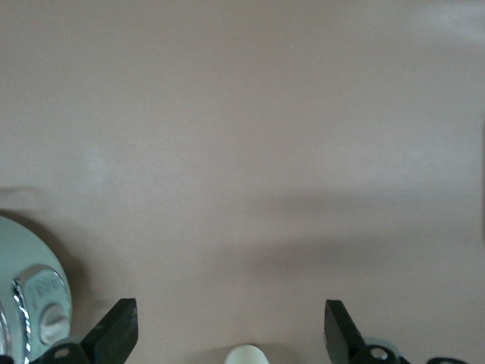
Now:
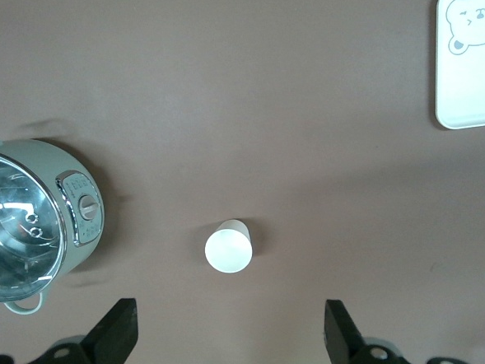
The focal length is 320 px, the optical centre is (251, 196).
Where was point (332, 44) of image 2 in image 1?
[386, 147]
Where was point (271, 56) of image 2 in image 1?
[319, 150]
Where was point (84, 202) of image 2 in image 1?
[49, 316]
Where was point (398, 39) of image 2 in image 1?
[454, 152]
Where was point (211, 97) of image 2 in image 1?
[242, 187]
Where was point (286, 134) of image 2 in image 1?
[327, 242]
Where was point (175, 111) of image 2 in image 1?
[194, 198]
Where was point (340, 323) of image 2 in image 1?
on the gripper
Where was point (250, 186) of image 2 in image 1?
[276, 302]
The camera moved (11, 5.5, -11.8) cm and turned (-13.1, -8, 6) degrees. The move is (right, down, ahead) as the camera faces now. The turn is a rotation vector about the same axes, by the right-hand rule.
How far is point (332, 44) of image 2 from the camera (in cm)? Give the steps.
Match in image 1: (386, 147)
Lens distortion: small
Without the rotation = (386, 147) rotated by (13.1, 8, -6) degrees = (444, 42)
Parallax in x = 444 - 332 = 112 px
Pixels from centre = 444 - 251 = 193 px
Depth = (focal length * move right - pixels from centre * move ahead) / parallax = (320 * 11 - 193 * (-11.8)) / 112 = (3520 - (-2277.4)) / 112 = 5797.4 / 112 = 51.8 cm
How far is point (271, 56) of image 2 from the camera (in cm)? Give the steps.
Match in image 1: (319, 150)
Lens distortion: small
Without the rotation = (319, 150) rotated by (13.1, 8, -6) degrees = (364, 57)
Parallax in x = 364 - 271 = 93 px
Pixels from centre = 364 - 251 = 113 px
Depth = (focal length * move right - pixels from centre * move ahead) / parallax = (320 * 11 - 113 * (-11.8)) / 93 = (3520 - (-1333.4)) / 93 = 4853.4 / 93 = 52.2 cm
